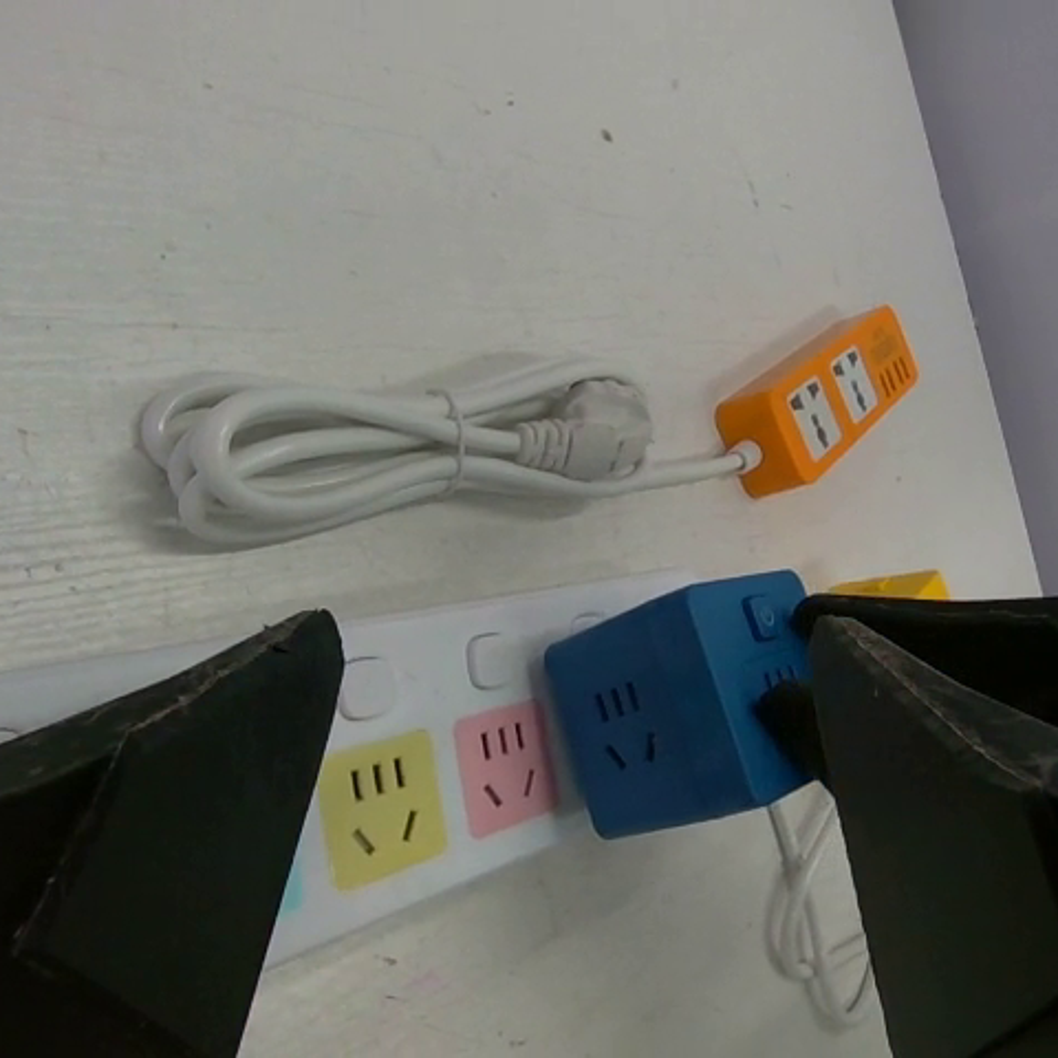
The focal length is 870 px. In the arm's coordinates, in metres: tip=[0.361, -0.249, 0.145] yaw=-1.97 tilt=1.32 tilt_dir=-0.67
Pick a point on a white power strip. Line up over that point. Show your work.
White power strip: at (446, 776)
Going straight down, the gripper lands at: (254, 700)
Offset right in the image ≈ 0.044 m
Offset up in the image ≈ -0.019 m
Image right, in the arm's axes = (cos(yaw), sin(yaw)) = (cos(-1.97), sin(-1.97)) = (-0.389, -0.921)
Image up, in the arm's axes = (-sin(yaw), cos(yaw)) = (0.921, -0.389)
Move = offset right * image right + offset up * image up = 0.044 * (-0.389, -0.921) + (-0.019) * (0.921, -0.389) = (-0.035, -0.033) m
Goal = tip + move = (0.361, -0.249) + (-0.035, -0.033) = (0.326, -0.282) m
Distance to move = sqrt((-0.035)^2 + (-0.033)^2) = 0.048 m
Lined up before the move (within 0.02 m)? 0.048 >= 0.02, so no
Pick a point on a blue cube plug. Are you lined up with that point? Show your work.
Blue cube plug: at (655, 688)
Going straight down, the gripper lands at: (254, 700)
Offset right in the image ≈ 0.074 m
Offset up in the image ≈ 0.003 m
Image right, in the arm's axes = (cos(yaw), sin(yaw)) = (cos(-1.97), sin(-1.97)) = (-0.389, -0.921)
Image up, in the arm's axes = (-sin(yaw), cos(yaw)) = (0.921, -0.389)
Move = offset right * image right + offset up * image up = 0.074 * (-0.389, -0.921) + 0.003 * (0.921, -0.389) = (-0.026, -0.069) m
Goal = tip + move = (0.361, -0.249) + (-0.026, -0.069) = (0.335, -0.318) m
Distance to move = sqrt((-0.026)^2 + (-0.069)^2) = 0.074 m
Lined up (within 0.02 m)? 0.074 >= 0.02, so no
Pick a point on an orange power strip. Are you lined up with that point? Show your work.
Orange power strip: at (823, 397)
Going straight down, the gripper lands at: (254, 700)
Offset right in the image ≈ 0.240 m
Offset up in the image ≈ 0.162 m
Image right, in the arm's axes = (cos(yaw), sin(yaw)) = (cos(-1.97), sin(-1.97)) = (-0.389, -0.921)
Image up, in the arm's axes = (-sin(yaw), cos(yaw)) = (0.921, -0.389)
Move = offset right * image right + offset up * image up = 0.240 * (-0.389, -0.921) + 0.162 * (0.921, -0.389) = (0.056, -0.284) m
Goal = tip + move = (0.361, -0.249) + (0.056, -0.284) = (0.417, -0.533) m
Distance to move = sqrt(0.056^2 + (-0.284)^2) = 0.289 m
Lined up (within 0.02 m)? 0.289 >= 0.02, so no
